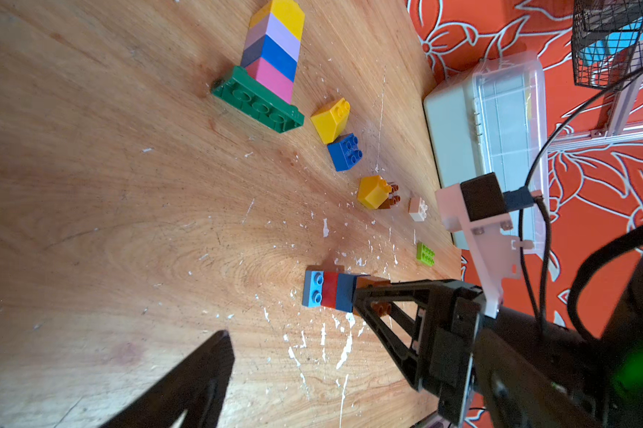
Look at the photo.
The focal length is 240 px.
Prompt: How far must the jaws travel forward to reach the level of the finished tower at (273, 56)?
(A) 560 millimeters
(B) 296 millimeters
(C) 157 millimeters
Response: C

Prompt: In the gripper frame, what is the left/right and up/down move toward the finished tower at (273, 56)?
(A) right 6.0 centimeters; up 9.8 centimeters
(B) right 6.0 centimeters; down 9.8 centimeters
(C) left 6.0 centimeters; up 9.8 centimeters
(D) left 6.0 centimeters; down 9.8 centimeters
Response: C

